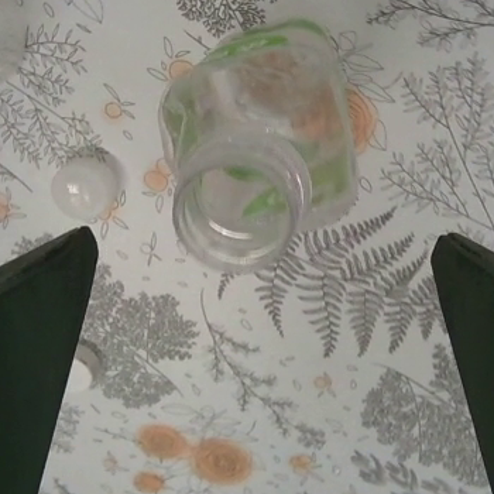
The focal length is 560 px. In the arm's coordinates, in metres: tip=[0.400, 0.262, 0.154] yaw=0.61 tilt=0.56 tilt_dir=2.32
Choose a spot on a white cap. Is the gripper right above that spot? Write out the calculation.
White cap: pixel (86, 185)
Spot straight below the gripper: (261, 242)
Error right in the picture: about -0.108 m
Error up in the picture: about -0.033 m (as if seen from straight overhead; perspective puts the point's pixel above the landing spot)
Picture right, in the arm's axes = (cos(yaw), sin(yaw)) = (cos(0.61), sin(0.61)) = (0.820, 0.573)
Picture up, in the arm's axes = (-sin(yaw), cos(yaw)) = (-0.573, 0.820)
Move = error right * picture right + error up * picture up = -0.108 * (0.820, 0.573) + (-0.033) * (-0.573, 0.820) = (-0.070, -0.089) m
Target = tip + move = (0.400, 0.262) + (-0.070, -0.089) = (0.330, 0.173) m
Length of the move = sqrt((-0.070)^2 + (-0.089)^2) = 0.113 m
Lined up (within 0.02 m)? 0.113 >= 0.02, so no
